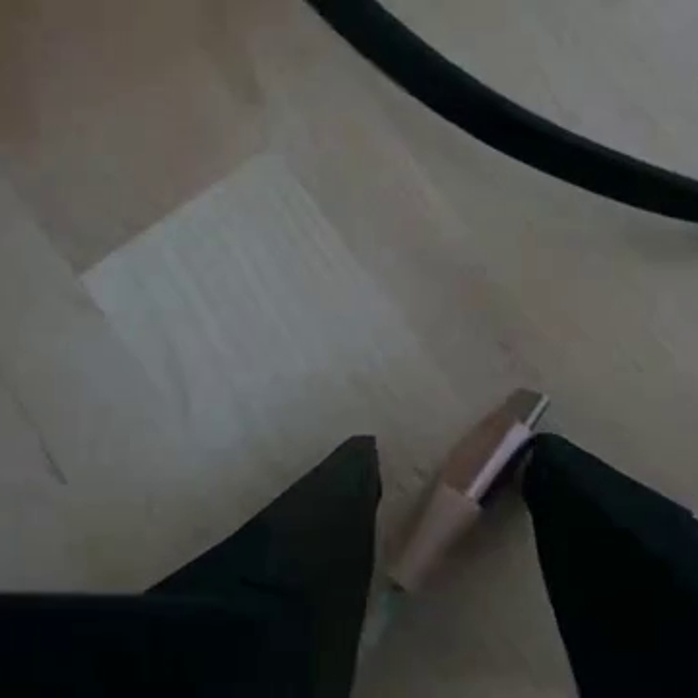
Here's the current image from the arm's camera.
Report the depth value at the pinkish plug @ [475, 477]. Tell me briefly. The pinkish plug @ [475, 477] sits about 9.9 centimetres away.
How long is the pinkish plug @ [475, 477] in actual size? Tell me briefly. It measures roughly 3.8 centimetres.
